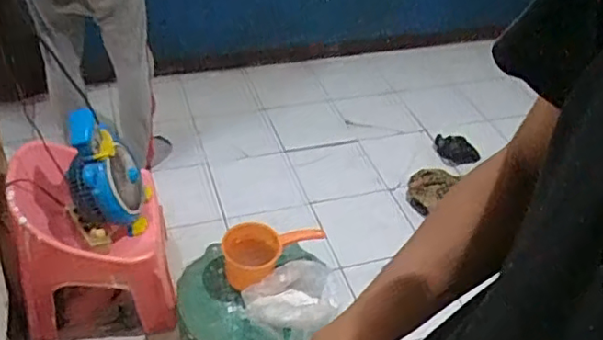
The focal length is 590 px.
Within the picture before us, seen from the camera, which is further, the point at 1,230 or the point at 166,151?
the point at 166,151

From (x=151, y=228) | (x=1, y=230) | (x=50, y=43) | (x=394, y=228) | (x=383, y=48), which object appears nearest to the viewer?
(x=1, y=230)

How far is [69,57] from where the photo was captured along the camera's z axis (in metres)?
1.868

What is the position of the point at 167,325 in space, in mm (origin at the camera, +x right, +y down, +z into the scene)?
(-359, 418, 1592)

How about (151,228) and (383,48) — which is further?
(383,48)

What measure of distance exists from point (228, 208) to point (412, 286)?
156.3 cm

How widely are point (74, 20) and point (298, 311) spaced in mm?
1102

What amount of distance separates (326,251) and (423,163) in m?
0.566

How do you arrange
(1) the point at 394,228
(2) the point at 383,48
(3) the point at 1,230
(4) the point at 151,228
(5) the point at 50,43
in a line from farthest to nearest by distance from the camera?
(2) the point at 383,48
(1) the point at 394,228
(5) the point at 50,43
(4) the point at 151,228
(3) the point at 1,230

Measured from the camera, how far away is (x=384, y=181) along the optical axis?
2093mm

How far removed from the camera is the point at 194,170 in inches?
79.94

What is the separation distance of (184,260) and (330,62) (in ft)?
3.947

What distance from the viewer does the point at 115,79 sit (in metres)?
2.136

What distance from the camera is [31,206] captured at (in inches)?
55.38

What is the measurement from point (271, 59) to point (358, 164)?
753 millimetres

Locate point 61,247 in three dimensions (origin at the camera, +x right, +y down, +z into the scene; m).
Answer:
(-0.541, 0.175, 1.335)

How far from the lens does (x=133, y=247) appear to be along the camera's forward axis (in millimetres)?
1494

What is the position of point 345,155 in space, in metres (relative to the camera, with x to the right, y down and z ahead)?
(0.162, -0.053, 2.210)

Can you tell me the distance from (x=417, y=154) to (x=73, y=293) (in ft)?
4.224

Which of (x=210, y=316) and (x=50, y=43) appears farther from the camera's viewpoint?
(x=50, y=43)

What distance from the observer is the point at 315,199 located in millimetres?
2024

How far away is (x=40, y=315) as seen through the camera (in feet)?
4.703

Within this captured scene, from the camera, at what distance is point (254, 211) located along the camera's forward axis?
1.966 m
